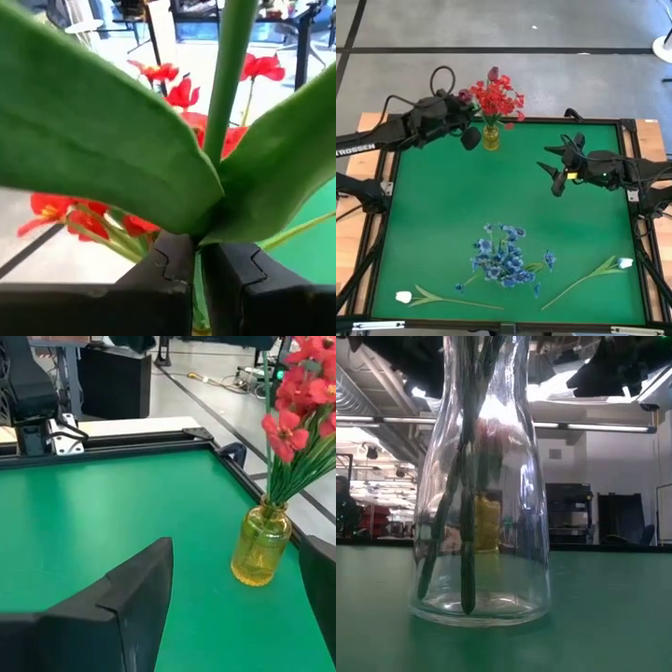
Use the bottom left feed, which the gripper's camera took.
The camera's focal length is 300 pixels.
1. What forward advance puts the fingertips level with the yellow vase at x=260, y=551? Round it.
10 inches
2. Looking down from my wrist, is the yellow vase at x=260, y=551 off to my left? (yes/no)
no
